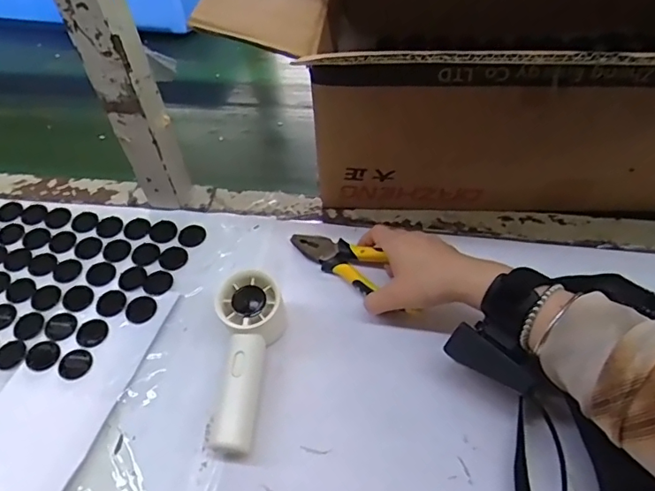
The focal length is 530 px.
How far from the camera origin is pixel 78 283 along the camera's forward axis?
541 mm

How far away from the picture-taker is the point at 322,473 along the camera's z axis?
41.4 centimetres

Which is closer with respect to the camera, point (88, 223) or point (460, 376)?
point (460, 376)

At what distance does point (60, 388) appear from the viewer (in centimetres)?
46.9

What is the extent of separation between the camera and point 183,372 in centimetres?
47.1

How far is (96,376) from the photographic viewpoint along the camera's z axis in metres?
0.47

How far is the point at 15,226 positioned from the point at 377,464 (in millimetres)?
480

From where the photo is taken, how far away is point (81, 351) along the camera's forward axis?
491mm

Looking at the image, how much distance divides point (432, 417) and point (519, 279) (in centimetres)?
13.9

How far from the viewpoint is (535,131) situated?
20.93 inches

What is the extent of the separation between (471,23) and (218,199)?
1.242 feet

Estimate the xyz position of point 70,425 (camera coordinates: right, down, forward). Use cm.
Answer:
(-21.9, 15.3, 44.7)

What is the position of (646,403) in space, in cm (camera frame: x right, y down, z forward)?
(18.6, 9.2, 31.2)

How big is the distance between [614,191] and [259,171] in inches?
18.99

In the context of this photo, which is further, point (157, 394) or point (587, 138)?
point (587, 138)

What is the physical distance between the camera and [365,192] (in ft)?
1.85

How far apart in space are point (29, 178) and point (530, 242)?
59.2 centimetres

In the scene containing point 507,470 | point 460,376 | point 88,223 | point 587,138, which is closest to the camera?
point 507,470

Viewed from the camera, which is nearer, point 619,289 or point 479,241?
point 619,289

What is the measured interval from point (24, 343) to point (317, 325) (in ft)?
0.92

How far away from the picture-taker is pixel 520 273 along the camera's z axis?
1.295 feet

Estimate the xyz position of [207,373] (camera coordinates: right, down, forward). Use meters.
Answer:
(-0.107, 0.114, 0.467)

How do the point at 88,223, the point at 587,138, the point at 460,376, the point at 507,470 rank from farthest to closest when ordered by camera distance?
the point at 88,223 > the point at 587,138 > the point at 460,376 > the point at 507,470
